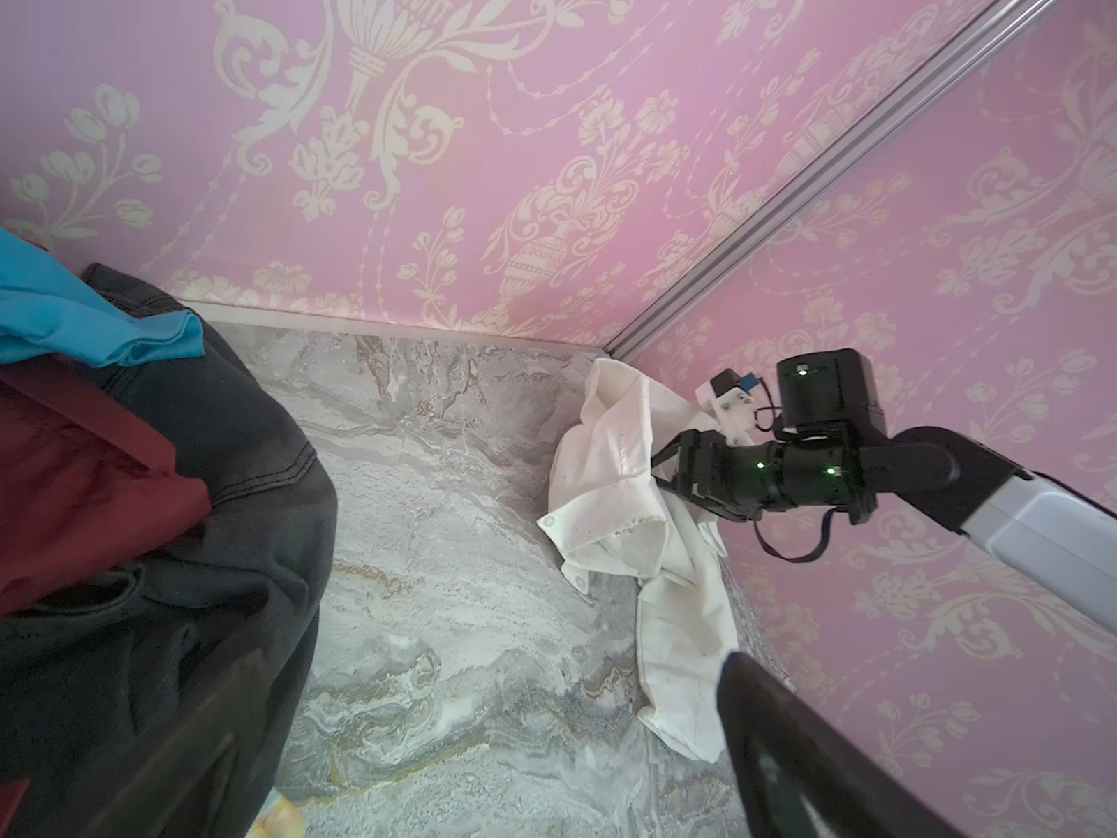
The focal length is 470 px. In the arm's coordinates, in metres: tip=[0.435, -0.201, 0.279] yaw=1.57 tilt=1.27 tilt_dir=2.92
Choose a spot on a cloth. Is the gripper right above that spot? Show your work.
Cloth: pixel (620, 528)
Going straight down, the gripper lands at: (211, 803)
Offset right in the picture ≈ 0.266 m
Offset up in the picture ≈ 0.192 m
Picture right, in the arm's axes = (cos(yaw), sin(yaw)) = (cos(1.57), sin(1.57)) = (0.001, 1.000)
Picture up, in the arm's axes = (-sin(yaw), cos(yaw)) = (-1.000, 0.001)
Move = offset right × picture right + offset up × picture up = 0.266 × (0.001, 1.000) + 0.192 × (-1.000, 0.001) = (-0.192, 0.266) m
New position = tip + move = (0.435, -0.201) + (-0.192, 0.266) = (0.243, 0.065) m
Length of the move = √((-0.192)² + 0.266²) = 0.328 m
Lined up (within 0.02 m)? 0.328 ≥ 0.02, so no
